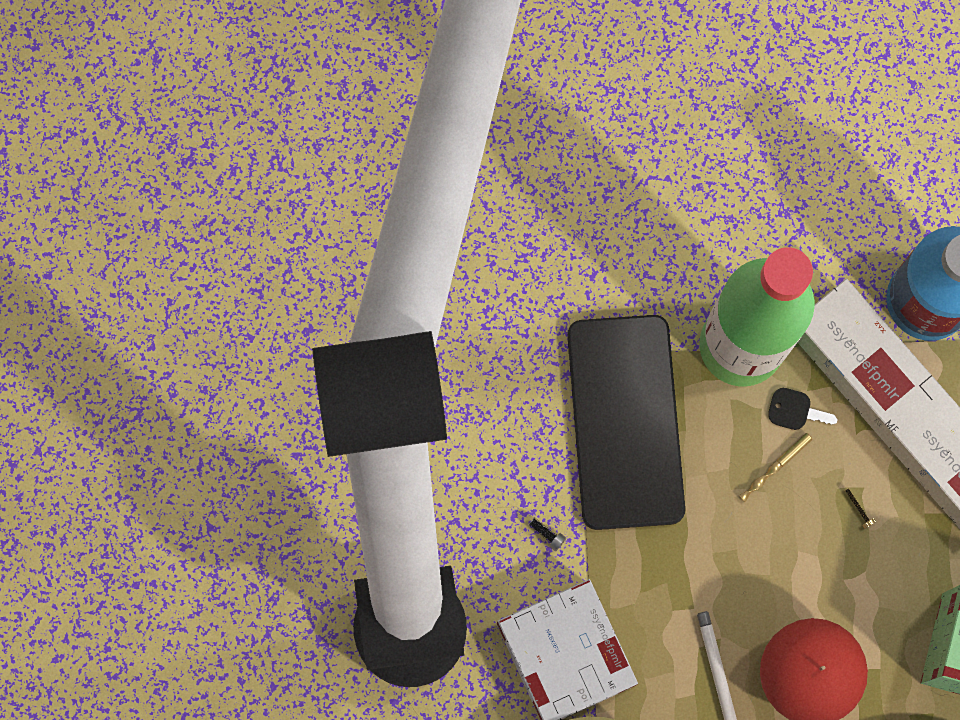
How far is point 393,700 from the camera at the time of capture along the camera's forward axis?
5.617 ft

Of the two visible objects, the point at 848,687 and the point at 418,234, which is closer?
the point at 418,234

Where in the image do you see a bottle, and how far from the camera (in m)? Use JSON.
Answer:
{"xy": [758, 318], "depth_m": 1.594}

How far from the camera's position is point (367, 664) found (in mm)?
1595

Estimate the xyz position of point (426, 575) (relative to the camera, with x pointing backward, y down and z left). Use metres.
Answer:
(-1.505, 0.129, 0.032)

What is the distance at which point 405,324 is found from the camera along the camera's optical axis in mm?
1323

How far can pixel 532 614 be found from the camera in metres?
1.696

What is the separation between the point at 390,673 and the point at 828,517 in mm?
322

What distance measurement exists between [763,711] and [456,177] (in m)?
0.505

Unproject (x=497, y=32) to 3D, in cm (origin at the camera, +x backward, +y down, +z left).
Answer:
(-149.2, -19.4, -1.0)

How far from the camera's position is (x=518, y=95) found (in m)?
1.794

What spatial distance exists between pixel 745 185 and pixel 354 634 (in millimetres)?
422

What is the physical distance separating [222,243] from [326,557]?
23.4 cm

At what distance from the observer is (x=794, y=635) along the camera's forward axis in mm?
1669

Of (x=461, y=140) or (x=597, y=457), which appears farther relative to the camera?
(x=597, y=457)

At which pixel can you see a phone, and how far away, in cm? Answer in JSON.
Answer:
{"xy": [626, 422], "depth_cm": 174.1}

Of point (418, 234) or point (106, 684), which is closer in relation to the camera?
point (418, 234)

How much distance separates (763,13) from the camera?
1809 mm

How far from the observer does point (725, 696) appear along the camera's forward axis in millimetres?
1707
